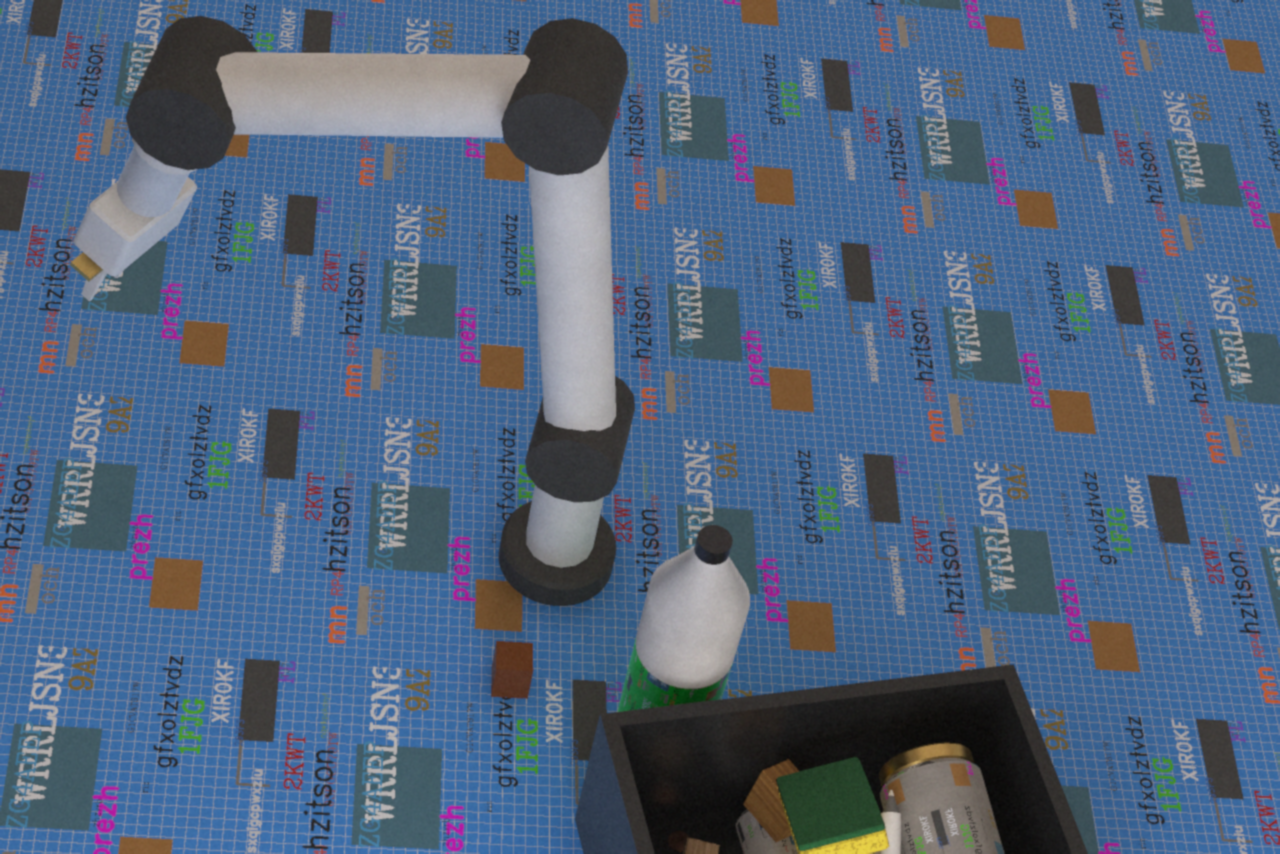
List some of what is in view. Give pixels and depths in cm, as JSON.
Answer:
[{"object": "block", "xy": [512, 669], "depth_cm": 230.6}, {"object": "jar", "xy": [940, 801], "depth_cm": 213.2}]

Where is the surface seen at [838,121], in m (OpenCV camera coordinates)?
(0.230, -0.354, 2.923)

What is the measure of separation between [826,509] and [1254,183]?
2.530ft

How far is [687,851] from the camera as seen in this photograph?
7.298ft

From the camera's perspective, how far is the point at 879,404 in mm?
2646

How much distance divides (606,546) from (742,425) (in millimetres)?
250

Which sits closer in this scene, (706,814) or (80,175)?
(706,814)

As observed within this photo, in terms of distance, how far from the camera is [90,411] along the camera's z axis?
2.485 metres

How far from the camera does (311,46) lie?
287.4 centimetres

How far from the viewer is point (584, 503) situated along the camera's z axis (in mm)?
2333

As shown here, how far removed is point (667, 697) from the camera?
2.200 metres

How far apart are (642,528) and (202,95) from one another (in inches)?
28.02

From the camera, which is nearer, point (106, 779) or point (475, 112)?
point (475, 112)

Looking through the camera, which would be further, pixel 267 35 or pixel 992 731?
pixel 267 35

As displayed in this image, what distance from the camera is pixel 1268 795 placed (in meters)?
2.395

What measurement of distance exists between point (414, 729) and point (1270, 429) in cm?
100.8

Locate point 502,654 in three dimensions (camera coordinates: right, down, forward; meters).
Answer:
(-0.126, 0.209, 2.315)

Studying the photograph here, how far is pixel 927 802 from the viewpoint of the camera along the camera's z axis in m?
2.134
